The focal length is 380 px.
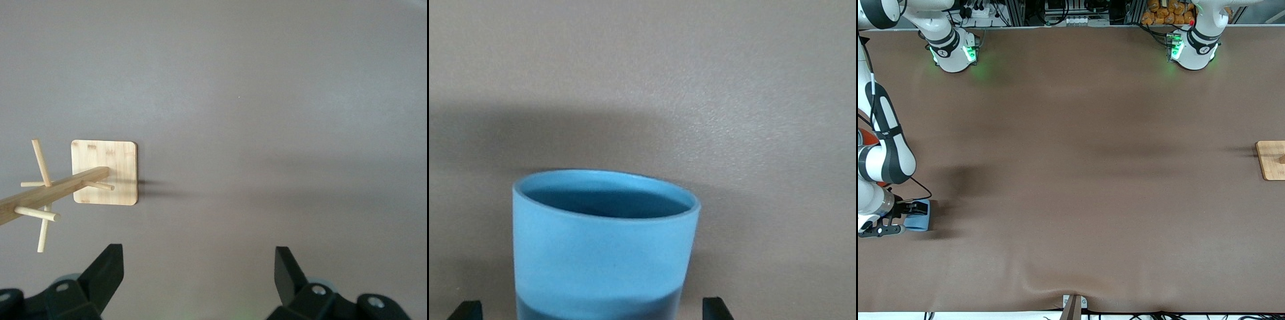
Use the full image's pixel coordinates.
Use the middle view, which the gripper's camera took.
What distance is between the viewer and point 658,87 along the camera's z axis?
19.7 cm

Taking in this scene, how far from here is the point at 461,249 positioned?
19.6cm

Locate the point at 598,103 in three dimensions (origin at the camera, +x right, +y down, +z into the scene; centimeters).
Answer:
(-2.3, -2.9, 19.6)

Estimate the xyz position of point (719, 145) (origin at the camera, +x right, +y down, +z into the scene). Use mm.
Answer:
(40, -8, 200)

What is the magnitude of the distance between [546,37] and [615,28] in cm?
3.5

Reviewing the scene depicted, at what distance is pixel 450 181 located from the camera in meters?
0.194

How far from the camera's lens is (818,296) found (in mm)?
206

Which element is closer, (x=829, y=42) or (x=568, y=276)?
(x=568, y=276)

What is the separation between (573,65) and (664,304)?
4.90 inches

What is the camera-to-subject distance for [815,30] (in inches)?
7.84

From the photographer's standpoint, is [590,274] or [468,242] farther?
[468,242]

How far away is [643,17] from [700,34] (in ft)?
0.098

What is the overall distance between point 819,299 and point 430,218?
21.6 cm

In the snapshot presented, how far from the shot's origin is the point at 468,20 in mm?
190

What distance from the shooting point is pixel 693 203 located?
181 mm

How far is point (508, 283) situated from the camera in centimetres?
19.8

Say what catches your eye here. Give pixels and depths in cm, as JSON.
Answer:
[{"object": "cup", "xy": [603, 285], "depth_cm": 13.7}]
